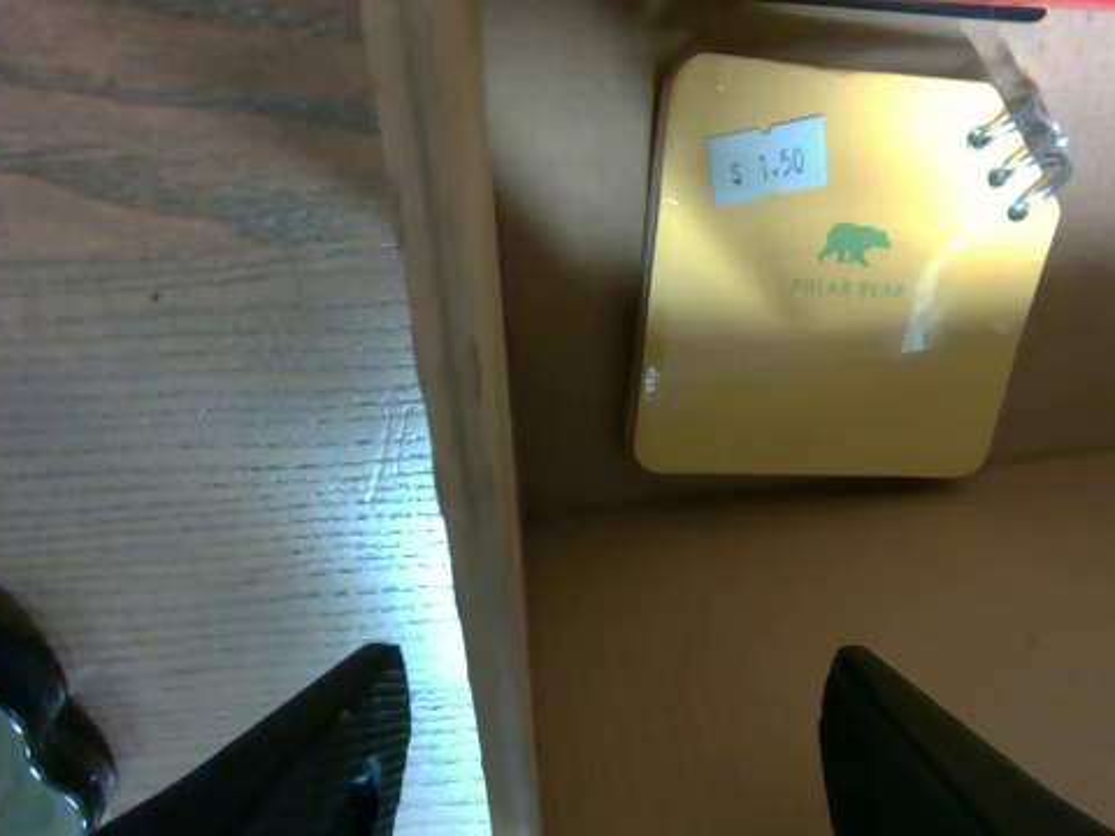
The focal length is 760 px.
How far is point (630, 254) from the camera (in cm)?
15.0
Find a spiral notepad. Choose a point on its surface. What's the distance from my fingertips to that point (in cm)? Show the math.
Where the fingertips would meet: at (601, 685), depth ~ 9.5 cm
Spiral notepad: at (853, 224), depth ~ 14.6 cm
Ahead = object depth - fingertip depth = 14.6 - 9.5 = 5.1 cm
Right of the fingertips ~ 4.8 cm
Down from the fingertips ~ -7.1 cm
Distance = sqrt(ahead**2 + right**2 + down**2) = sqrt(5.1**2 + 4.8**2 + (-7.1)**2) = 10.0 cm
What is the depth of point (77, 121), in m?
0.127
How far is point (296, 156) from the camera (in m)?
0.134
